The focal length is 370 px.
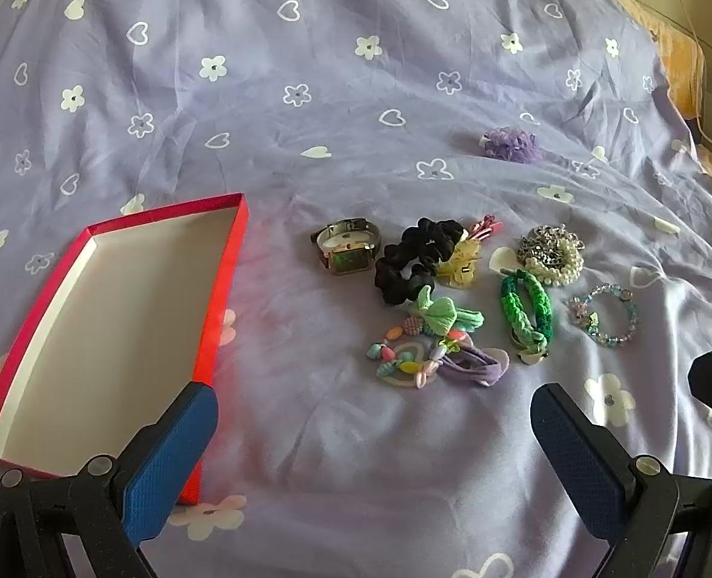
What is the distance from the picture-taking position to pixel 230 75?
18.86 inches

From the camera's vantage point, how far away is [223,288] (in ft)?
0.897

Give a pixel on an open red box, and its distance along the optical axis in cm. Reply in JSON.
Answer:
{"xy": [108, 329], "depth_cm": 27.3}

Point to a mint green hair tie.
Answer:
(446, 314)

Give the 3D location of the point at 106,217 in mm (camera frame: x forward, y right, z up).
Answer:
(393, -317, 88)

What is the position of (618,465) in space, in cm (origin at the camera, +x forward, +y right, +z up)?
(6.1, 5.7, -4.0)

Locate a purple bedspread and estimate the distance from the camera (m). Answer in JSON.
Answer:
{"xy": [331, 62], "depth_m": 0.508}

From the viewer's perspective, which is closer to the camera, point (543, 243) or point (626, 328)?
point (626, 328)

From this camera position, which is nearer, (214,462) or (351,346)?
(214,462)

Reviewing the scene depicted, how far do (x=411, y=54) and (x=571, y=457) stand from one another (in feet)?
1.965

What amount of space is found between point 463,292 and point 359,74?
0.420 metres

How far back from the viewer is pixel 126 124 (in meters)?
0.449

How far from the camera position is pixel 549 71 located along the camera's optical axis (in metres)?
0.509

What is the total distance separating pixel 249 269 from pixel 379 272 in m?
0.114

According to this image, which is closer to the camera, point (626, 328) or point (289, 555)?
point (289, 555)

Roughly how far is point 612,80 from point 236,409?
0.807 meters

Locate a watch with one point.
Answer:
[344, 243]

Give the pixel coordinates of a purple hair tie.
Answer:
[474,365]

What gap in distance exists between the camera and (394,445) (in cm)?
19.0

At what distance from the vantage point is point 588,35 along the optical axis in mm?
482

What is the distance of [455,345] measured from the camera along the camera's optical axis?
0.229 m

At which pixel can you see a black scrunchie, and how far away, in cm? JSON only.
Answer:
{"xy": [413, 259], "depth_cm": 29.4}

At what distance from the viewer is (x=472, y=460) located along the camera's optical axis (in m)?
0.173
